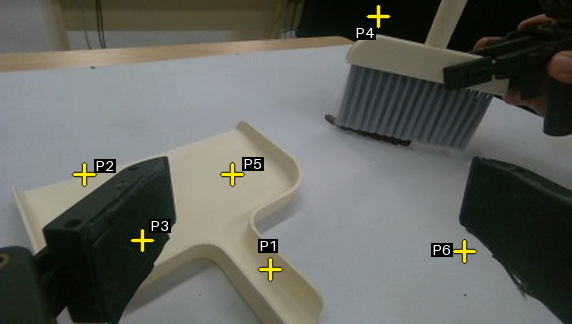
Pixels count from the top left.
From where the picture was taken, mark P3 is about 7.7 cm away.
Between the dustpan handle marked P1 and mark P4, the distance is 122.2 cm.
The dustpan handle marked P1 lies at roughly 17.8 cm from the camera.
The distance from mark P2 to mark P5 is 10.6 cm.
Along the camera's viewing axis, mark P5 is 24.0 cm out.
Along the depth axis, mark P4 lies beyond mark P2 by 94.0 cm.
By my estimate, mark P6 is 22.8 cm from the camera.
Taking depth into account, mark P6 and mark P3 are 23.9 cm apart.
